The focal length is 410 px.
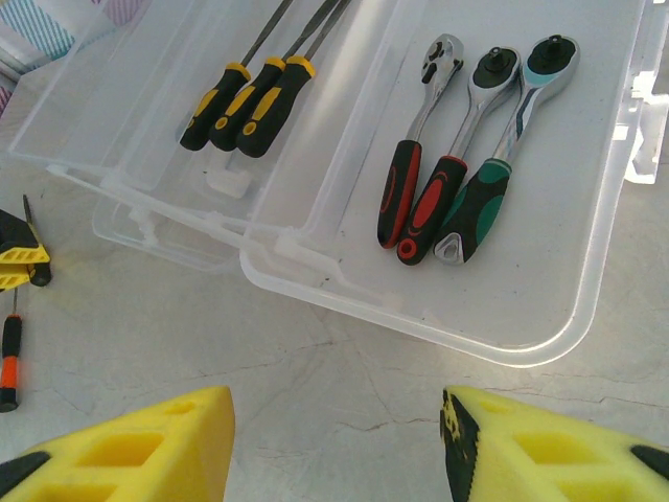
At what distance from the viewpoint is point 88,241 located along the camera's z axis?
0.40 meters

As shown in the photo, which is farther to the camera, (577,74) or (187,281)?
(187,281)

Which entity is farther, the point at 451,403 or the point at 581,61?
the point at 581,61

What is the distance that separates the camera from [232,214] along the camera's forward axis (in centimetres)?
32.3

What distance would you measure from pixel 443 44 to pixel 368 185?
0.338ft

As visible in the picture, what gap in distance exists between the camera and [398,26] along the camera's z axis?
0.30 metres

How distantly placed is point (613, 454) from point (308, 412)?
0.19 metres

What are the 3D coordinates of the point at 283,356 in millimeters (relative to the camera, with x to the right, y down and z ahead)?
(-29, 65, 257)

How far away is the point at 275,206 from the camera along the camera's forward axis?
0.22 meters

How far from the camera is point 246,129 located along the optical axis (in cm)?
21.7

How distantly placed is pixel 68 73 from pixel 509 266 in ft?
2.12

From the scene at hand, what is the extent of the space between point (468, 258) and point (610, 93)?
0.400 ft

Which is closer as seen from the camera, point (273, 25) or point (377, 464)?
point (377, 464)

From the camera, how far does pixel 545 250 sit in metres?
0.21

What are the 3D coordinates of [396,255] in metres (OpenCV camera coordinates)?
(0.040, 0.002, 0.246)

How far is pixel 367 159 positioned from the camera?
0.932 feet

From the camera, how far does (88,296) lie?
36.8cm
